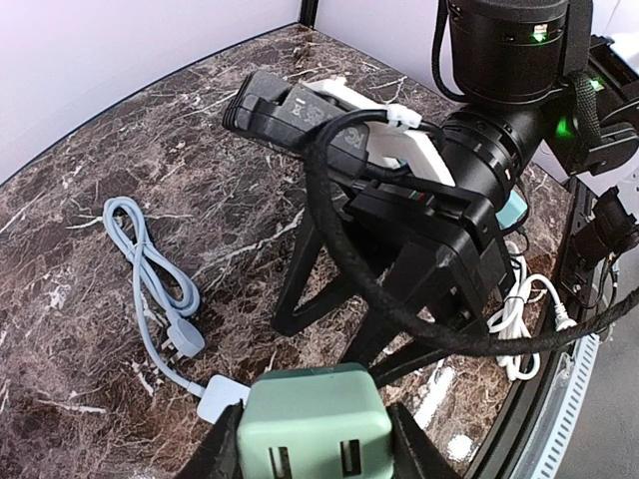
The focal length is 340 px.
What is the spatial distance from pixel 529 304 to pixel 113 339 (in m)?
0.507

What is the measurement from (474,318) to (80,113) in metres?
0.609

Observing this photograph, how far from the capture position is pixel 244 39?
0.652 metres

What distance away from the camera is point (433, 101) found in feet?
1.954

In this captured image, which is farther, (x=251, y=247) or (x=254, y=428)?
(x=251, y=247)

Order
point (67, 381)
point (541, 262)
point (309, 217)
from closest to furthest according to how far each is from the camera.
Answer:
1. point (309, 217)
2. point (67, 381)
3. point (541, 262)

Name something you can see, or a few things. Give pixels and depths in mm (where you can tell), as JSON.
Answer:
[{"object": "plug", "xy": [186, 338], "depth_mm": 285}, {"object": "grey cord", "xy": [150, 284]}]

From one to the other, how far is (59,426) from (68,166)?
0.350m

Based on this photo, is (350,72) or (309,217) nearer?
(309,217)

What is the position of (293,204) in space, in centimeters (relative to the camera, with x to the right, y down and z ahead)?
(-2.2, -4.5, 42.1)

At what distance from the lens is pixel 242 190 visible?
421 mm

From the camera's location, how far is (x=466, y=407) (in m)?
0.316

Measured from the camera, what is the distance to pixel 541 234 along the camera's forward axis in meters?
0.461

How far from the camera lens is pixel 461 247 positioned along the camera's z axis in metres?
0.116

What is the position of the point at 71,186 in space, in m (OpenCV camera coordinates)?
(-0.330, -0.075, 0.389)

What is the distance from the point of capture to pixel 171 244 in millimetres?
368

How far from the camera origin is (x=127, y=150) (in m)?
0.432

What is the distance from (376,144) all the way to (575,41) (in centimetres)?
11.8
